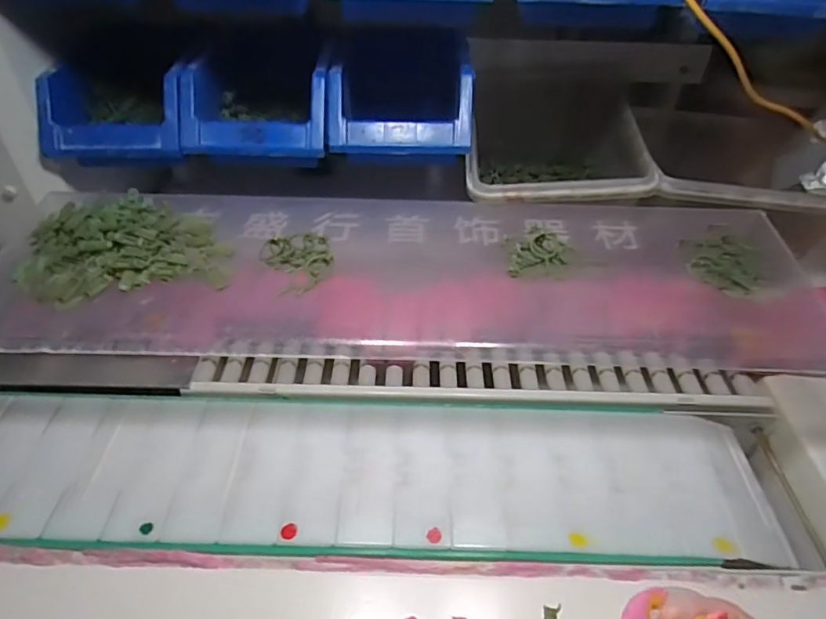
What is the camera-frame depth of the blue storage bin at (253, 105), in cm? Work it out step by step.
Edge pixels: (179, 96), (325, 96)
True size across the line of sight ≈ 13.6 cm
Size in the image = 325 − 179 = 146 px
Focal length ≈ 540 px
Distance from the camera = focal length × true size ÷ size in the image = 540 × 13.6 ÷ 146 = 50.3 cm
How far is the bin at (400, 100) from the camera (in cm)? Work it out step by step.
Edge pixels: (326, 91), (473, 91)
True size across the line of sight ≈ 13.7 cm
Size in the image = 473 − 326 = 147 px
Distance from the camera = focal length × true size ÷ size in the image = 540 × 13.7 ÷ 147 = 50.3 cm
